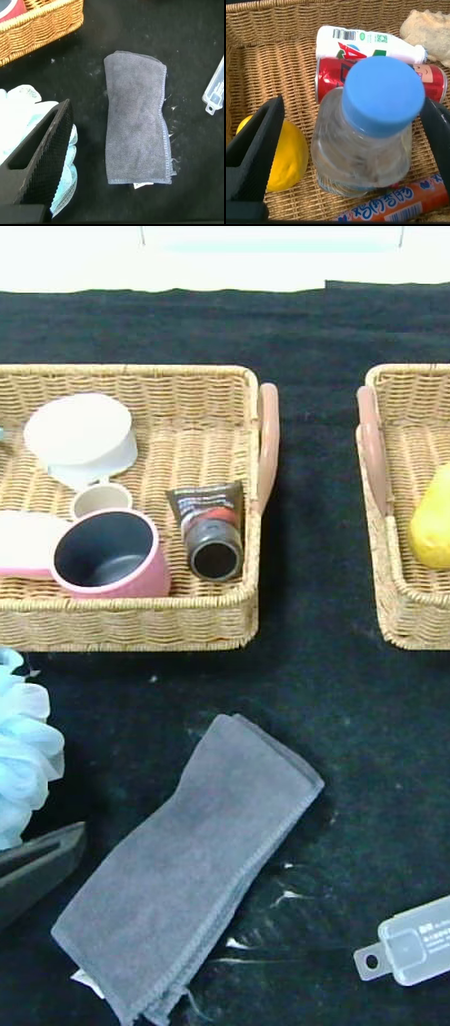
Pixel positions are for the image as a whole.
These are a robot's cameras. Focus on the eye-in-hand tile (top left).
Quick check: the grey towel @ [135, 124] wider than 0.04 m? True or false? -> true
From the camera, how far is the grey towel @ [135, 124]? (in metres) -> 0.267
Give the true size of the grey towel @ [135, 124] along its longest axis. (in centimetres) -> 17.3
